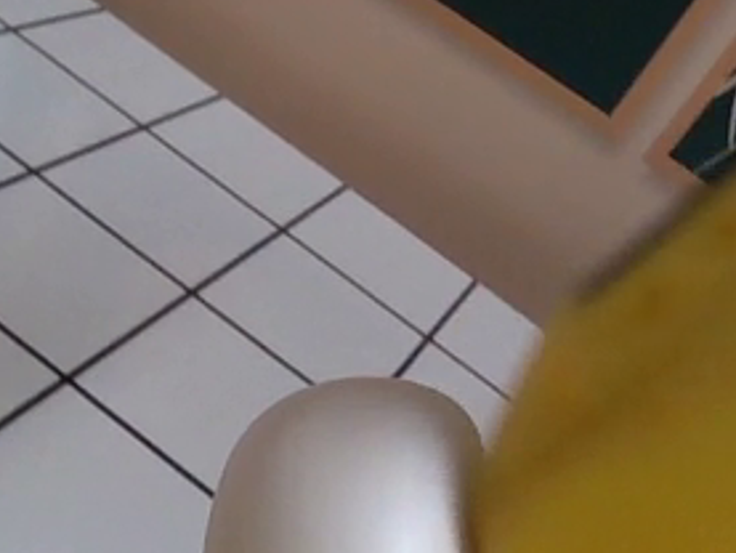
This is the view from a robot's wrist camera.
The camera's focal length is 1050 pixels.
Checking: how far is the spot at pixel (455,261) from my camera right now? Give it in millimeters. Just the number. 726
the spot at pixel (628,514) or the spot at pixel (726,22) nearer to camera spot at pixel (628,514)
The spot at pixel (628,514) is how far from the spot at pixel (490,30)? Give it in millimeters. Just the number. 625
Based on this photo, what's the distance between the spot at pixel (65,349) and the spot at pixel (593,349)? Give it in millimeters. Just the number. 364
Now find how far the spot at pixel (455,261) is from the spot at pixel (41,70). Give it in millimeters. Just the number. 299
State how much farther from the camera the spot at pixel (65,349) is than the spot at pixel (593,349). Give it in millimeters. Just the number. 334
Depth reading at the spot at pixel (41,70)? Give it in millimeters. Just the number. 589
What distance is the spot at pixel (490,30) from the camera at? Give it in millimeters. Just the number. 670
